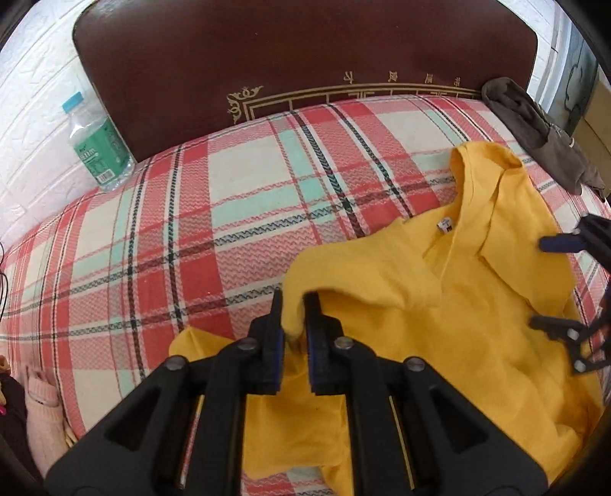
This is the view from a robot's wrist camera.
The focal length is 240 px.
What's the z-distance of point (x=103, y=209) from the camera? In metres, please.
~0.231 metres.
Could you estimate how far point (x=161, y=286) is from the camera? In metres, please.
~0.167 metres.
Which one is more in the foreground, point (x=254, y=227) or point (x=459, y=361)?
Point (x=459, y=361).
Depth reading at point (x=195, y=252)? In metres, please.
~0.180 metres.
Is point (x=176, y=216) less than 0.1 metres away from where the picture was taken?
No.
At what distance from the camera does point (x=369, y=53) appear? In metres, please.
~0.221 metres.
